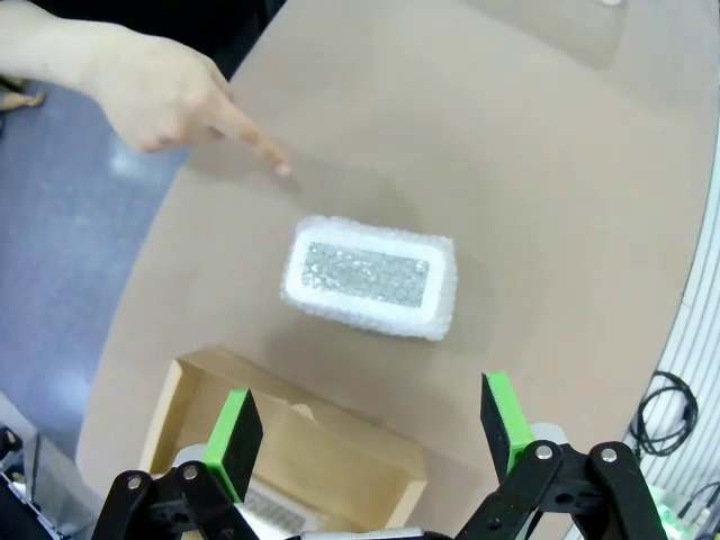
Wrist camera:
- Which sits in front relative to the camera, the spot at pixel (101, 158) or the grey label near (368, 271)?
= grey label near (368, 271)
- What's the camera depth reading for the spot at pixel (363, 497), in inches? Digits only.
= 15.5
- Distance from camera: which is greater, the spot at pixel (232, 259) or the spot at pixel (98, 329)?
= spot at pixel (98, 329)
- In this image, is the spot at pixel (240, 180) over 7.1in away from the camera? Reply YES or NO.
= YES
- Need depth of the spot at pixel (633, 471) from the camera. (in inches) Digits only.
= 3.2
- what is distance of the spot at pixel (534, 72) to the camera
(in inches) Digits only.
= 16.1
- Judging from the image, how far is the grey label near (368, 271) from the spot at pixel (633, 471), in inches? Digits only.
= 11.1
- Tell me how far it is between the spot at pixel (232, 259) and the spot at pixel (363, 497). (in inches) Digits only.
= 11.5
